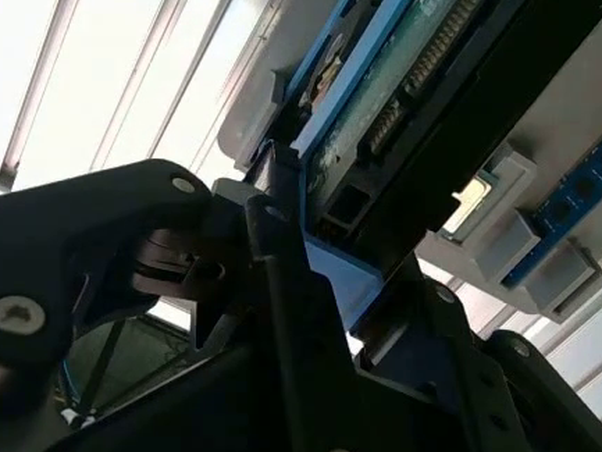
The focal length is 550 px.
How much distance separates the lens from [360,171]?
116 mm

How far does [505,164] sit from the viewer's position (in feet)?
0.852

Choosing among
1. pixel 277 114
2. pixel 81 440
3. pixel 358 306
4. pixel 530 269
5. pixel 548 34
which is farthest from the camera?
pixel 530 269

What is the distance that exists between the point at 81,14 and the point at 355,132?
0.577 feet

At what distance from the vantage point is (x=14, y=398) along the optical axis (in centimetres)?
6.3

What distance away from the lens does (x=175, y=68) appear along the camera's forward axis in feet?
0.835

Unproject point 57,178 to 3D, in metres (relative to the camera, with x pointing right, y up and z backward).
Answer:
(-0.126, 0.025, -0.284)

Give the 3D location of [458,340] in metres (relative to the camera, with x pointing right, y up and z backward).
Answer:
(0.029, -0.021, -0.104)

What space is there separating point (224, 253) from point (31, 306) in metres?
0.044

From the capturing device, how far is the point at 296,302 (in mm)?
88

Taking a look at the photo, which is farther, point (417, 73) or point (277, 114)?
point (277, 114)

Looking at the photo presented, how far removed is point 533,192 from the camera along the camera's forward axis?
275 millimetres

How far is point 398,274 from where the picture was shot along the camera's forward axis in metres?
0.133

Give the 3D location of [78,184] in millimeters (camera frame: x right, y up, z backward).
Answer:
(-38, 7, -93)

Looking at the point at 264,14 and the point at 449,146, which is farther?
the point at 264,14

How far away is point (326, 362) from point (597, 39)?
0.732ft

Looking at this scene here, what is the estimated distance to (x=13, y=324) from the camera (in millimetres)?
65

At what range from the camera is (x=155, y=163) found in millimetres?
109

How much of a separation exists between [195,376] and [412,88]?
0.232 feet

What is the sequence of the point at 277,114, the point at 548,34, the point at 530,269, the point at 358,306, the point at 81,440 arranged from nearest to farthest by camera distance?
the point at 81,440 → the point at 548,34 → the point at 358,306 → the point at 277,114 → the point at 530,269

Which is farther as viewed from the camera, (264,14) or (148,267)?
(264,14)

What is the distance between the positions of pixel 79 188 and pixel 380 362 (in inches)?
2.88

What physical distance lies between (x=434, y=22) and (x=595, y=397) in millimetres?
338
